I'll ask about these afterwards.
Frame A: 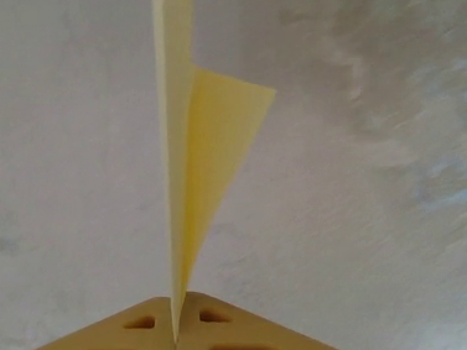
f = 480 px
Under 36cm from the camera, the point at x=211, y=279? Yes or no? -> yes
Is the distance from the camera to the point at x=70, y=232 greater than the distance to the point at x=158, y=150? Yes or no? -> yes
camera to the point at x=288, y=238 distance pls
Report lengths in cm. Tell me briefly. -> Maybe 20.0cm.
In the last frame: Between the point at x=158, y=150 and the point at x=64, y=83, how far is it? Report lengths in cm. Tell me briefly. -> Close to 6.5cm.
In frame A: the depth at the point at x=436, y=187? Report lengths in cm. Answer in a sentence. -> I'd estimate 17.3cm.
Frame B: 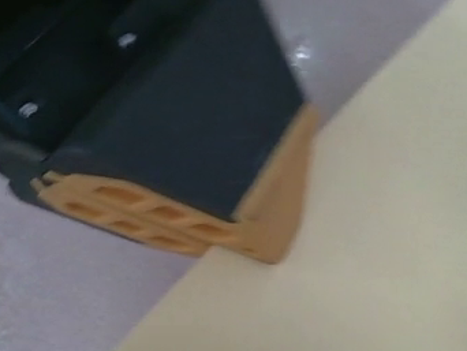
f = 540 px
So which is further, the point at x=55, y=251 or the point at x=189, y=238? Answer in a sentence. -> The point at x=55, y=251 is further away.
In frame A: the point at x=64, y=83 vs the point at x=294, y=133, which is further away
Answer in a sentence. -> I think the point at x=64, y=83.
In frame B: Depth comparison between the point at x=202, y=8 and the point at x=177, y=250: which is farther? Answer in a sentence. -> The point at x=177, y=250 is deeper.
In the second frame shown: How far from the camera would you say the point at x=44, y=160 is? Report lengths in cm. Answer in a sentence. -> I'd estimate 9.5cm.
